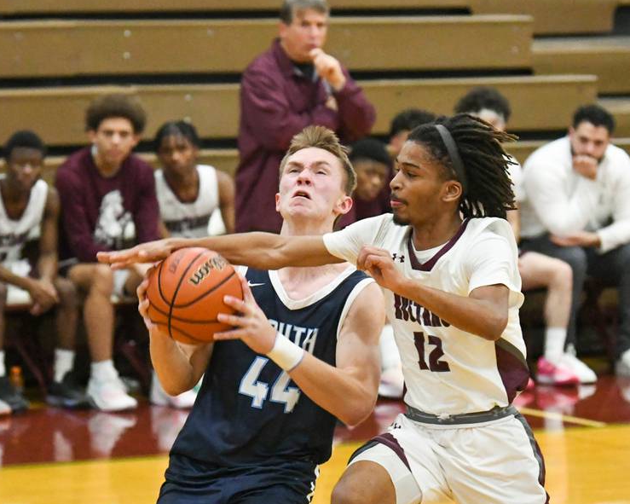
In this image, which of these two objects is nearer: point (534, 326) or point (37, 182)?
point (37, 182)

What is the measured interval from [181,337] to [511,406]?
1283 millimetres

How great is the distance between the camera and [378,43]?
17.9 meters

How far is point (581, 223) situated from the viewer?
591 inches

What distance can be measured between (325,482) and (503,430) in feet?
10.9

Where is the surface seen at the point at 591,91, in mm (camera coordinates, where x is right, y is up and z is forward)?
(2083, 1209, 18179)

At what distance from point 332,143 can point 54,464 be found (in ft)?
12.8

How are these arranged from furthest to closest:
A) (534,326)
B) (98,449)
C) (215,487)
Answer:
(534,326) → (98,449) → (215,487)

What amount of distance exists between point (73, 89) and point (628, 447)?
6408mm

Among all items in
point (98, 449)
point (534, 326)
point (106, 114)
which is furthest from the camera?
point (534, 326)

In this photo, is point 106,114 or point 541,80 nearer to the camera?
point 106,114

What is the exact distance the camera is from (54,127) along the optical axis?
53.1ft

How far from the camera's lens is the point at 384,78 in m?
18.5

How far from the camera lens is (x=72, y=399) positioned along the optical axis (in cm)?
1325

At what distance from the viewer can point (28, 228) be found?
13.8 m

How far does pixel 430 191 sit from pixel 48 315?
826 centimetres

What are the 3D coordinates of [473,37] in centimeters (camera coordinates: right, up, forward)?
(121, 164, 1842)

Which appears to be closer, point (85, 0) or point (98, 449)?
point (98, 449)

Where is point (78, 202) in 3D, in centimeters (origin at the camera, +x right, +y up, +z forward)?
(-133, 28, 1362)

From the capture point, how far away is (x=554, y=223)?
14.8 meters

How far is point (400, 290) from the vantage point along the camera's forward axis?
606 cm

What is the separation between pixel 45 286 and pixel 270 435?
7123 mm

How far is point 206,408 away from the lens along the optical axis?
650cm
